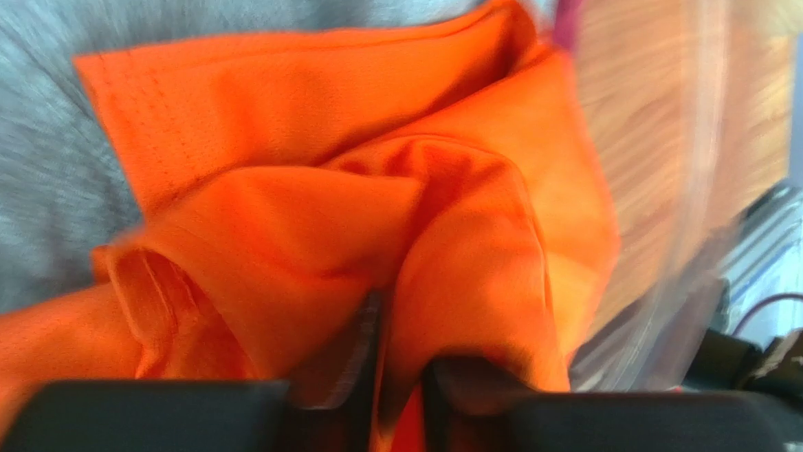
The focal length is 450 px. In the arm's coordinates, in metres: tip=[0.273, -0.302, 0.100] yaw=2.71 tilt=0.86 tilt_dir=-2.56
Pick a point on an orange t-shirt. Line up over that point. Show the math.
Orange t-shirt: at (357, 160)
Spot straight below the gripper: (399, 303)
Offset right in the picture ~ -0.004 m
Offset up in the picture ~ 0.048 m
Picture right, in the arm's axes = (cos(yaw), sin(yaw)) = (cos(2.71), sin(2.71)) = (-0.908, 0.418)
Picture up, in the arm's axes = (-sin(yaw), cos(yaw)) = (-0.418, -0.908)
Move = offset right * picture right + offset up * picture up = -0.004 * (-0.908, 0.418) + 0.048 * (-0.418, -0.908) = (-0.016, -0.045) m
Target = tip + move = (0.273, -0.302) + (-0.016, -0.045) = (0.257, -0.347) m
Length of the move = sqrt((-0.016)**2 + (-0.045)**2) = 0.048 m
Lined up to begin with (within 0.02 m)? 0.048 >= 0.02, so no
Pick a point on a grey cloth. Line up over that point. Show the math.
Grey cloth: at (45, 203)
Spot straight below the gripper: (399, 303)
Offset right in the picture ~ -0.101 m
Offset up in the picture ~ 0.031 m
Picture right, in the arm's axes = (cos(yaw), sin(yaw)) = (cos(2.71), sin(2.71)) = (-0.908, 0.418)
Picture up, in the arm's axes = (-sin(yaw), cos(yaw)) = (-0.418, -0.908)
Move = offset right * picture right + offset up * picture up = -0.101 * (-0.908, 0.418) + 0.031 * (-0.418, -0.908) = (0.079, -0.070) m
Target = tip + move = (0.273, -0.302) + (0.079, -0.070) = (0.352, -0.372) m
Length of the move = sqrt(0.079**2 + (-0.070)**2) = 0.106 m
Lined up to begin with (within 0.02 m)? 0.106 >= 0.02, so no
